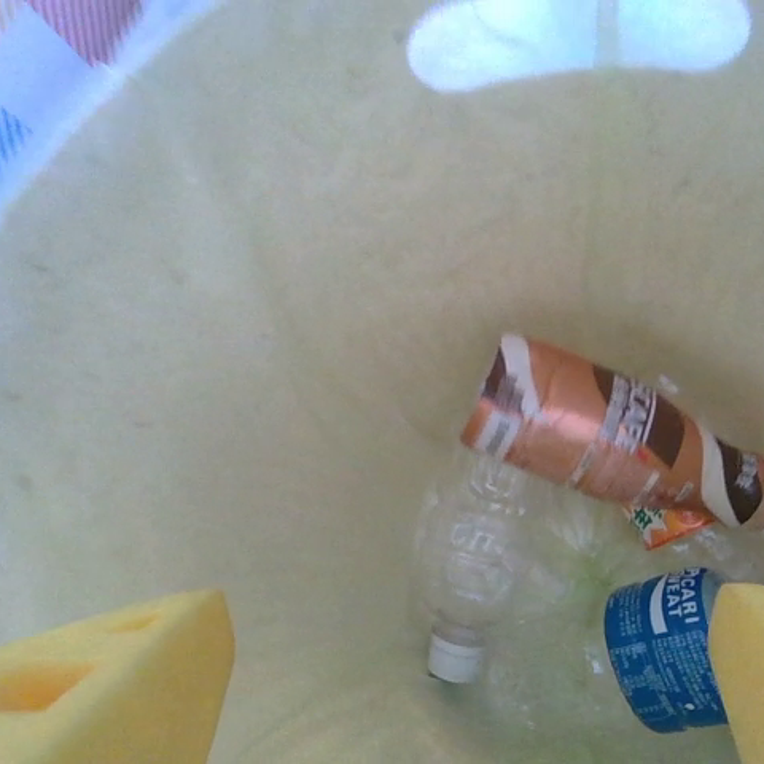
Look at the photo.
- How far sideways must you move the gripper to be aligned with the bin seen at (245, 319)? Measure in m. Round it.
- left by 0.07 m
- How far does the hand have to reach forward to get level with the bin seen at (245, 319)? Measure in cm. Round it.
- 12 cm
